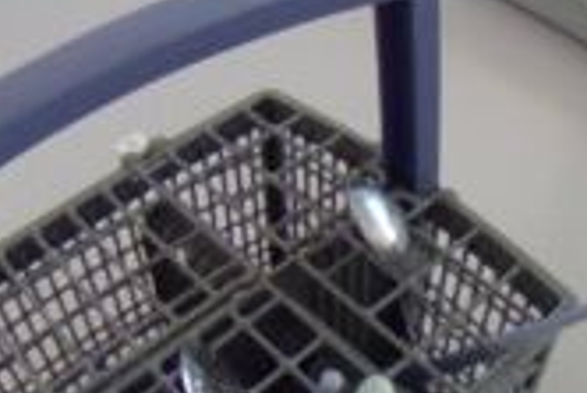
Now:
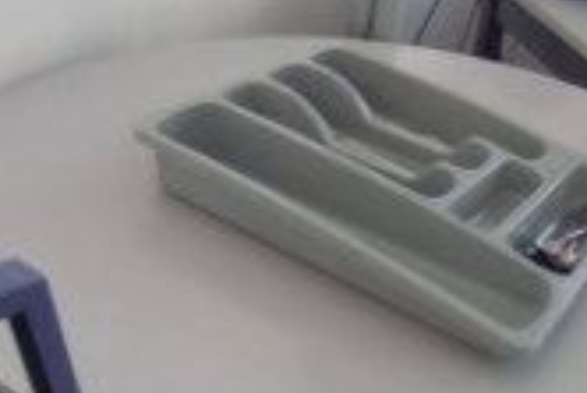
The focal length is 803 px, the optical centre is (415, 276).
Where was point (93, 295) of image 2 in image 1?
hidden
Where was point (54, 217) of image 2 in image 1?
out of view
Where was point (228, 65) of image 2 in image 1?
out of view
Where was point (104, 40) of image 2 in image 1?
out of view
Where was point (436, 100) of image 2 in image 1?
out of view
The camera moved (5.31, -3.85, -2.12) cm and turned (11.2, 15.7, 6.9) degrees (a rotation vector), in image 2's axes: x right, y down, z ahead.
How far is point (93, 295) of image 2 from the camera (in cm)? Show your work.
In image 1: hidden, so can't triangulate
Estimated depth: about 52.5 cm
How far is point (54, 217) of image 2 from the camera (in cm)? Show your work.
In image 1: out of view, so can't triangulate
Estimated depth: about 58.7 cm
